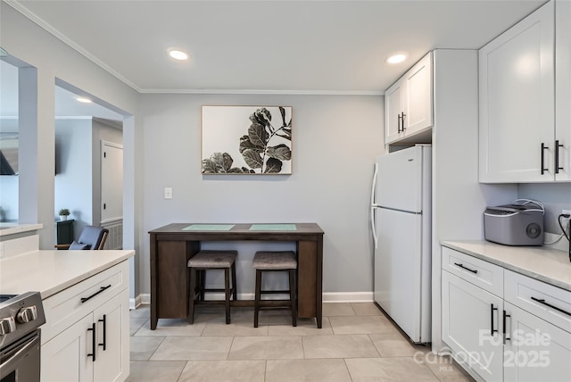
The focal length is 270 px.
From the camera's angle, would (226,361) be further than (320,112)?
No

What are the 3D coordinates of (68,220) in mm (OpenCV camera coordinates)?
(-3314, 442, 4148)

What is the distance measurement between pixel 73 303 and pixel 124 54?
1895mm

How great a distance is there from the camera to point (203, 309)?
2.91 metres

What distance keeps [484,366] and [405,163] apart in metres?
1.44

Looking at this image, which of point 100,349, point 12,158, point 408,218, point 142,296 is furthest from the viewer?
point 12,158

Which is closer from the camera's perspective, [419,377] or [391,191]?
[419,377]

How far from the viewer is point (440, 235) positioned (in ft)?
6.82

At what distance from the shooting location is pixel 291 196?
119 inches

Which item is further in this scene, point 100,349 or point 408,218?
point 408,218

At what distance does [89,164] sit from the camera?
418cm

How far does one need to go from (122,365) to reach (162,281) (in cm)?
90

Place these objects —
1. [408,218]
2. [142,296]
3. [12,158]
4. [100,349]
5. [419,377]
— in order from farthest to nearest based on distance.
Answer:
[12,158], [142,296], [408,218], [419,377], [100,349]

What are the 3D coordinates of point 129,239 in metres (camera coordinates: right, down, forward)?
(-1.65, 0.52, 2.88)

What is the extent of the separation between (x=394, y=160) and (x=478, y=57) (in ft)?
3.17

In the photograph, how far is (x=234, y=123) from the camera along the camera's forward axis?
2984 millimetres

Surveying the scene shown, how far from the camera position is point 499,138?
1.91m

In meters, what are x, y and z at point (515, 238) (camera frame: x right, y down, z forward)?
(1.55, 0.32, 1.83)

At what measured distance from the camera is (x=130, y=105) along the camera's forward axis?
9.27 feet

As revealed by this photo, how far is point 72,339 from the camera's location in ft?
4.08

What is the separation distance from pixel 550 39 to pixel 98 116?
5.04 meters

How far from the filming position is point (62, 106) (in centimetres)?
358

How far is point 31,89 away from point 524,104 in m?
3.08
